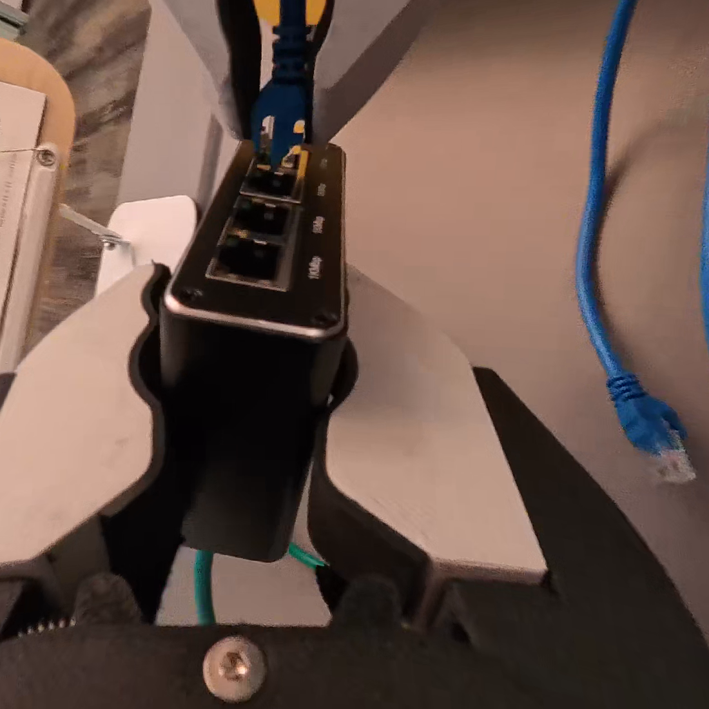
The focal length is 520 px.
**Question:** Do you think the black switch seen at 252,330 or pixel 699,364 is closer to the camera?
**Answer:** The black switch seen at 252,330.

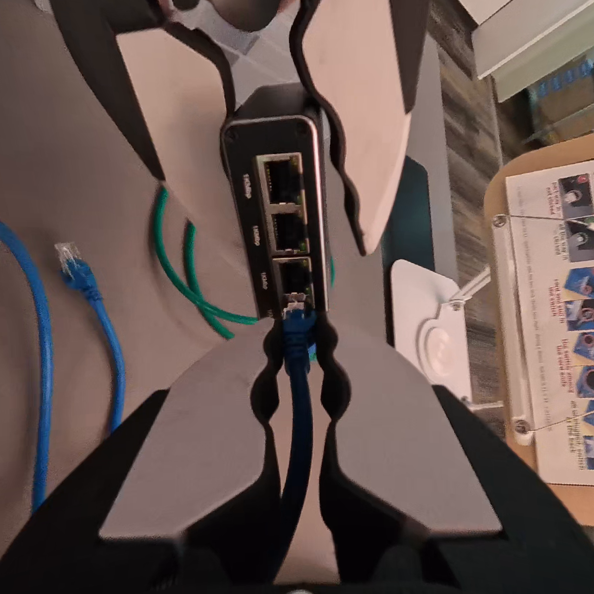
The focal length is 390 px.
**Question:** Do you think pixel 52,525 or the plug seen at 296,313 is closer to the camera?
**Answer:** Pixel 52,525.

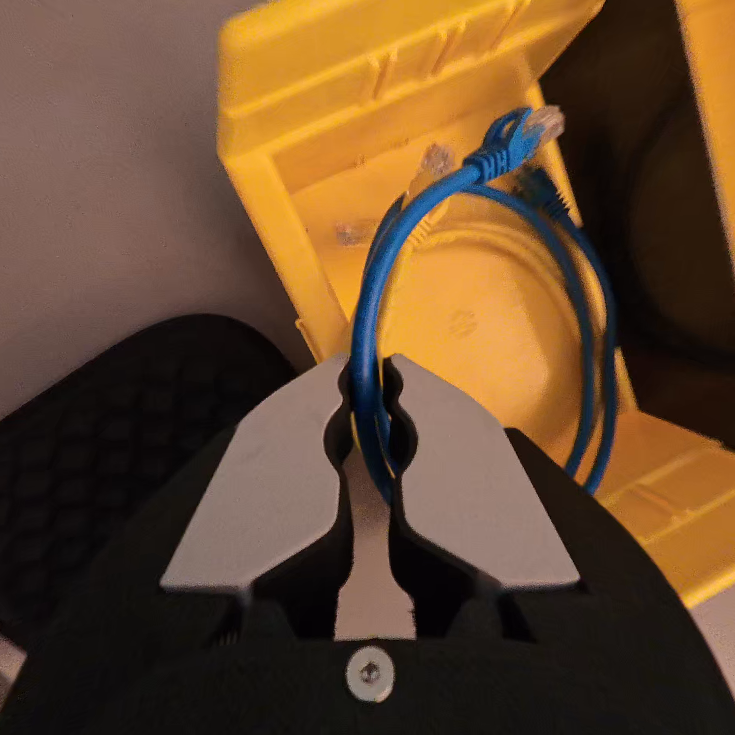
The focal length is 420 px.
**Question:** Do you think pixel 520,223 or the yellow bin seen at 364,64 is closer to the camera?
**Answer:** The yellow bin seen at 364,64.

